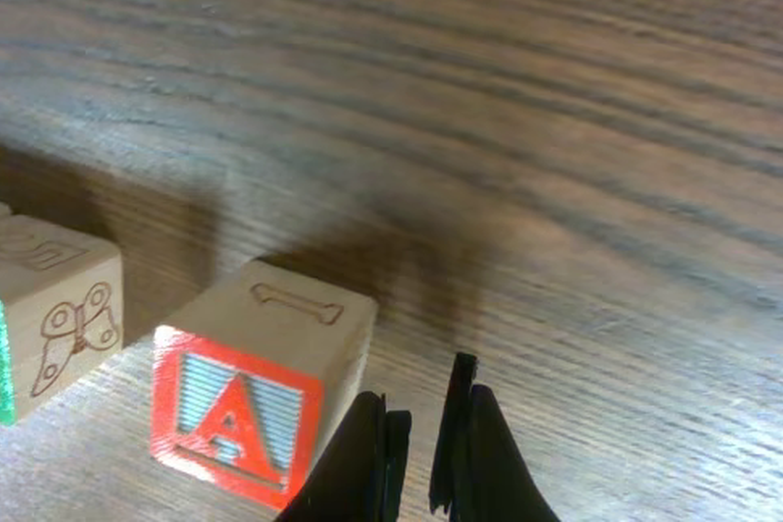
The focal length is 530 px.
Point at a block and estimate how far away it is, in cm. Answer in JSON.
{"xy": [260, 349], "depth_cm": 8.9}
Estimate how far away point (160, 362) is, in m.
0.093
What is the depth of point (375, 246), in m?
0.105
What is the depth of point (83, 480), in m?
0.151
